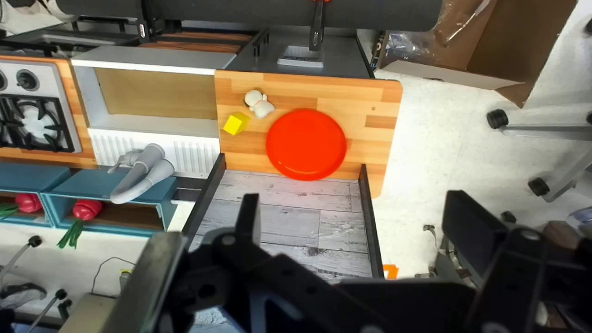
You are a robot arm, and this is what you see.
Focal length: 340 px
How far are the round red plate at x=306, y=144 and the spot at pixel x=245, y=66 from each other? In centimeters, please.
I'd say 21.9 centimeters.
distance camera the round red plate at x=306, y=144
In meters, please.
It's about 0.772 meters away.
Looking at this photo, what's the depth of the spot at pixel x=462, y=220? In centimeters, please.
About 14.4 centimeters from the camera.
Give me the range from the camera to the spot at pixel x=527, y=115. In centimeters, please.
Roughly 120.9 centimeters.
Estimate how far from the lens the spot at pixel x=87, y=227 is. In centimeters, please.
Roughly 80.3 centimeters.
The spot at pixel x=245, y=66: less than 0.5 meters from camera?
no
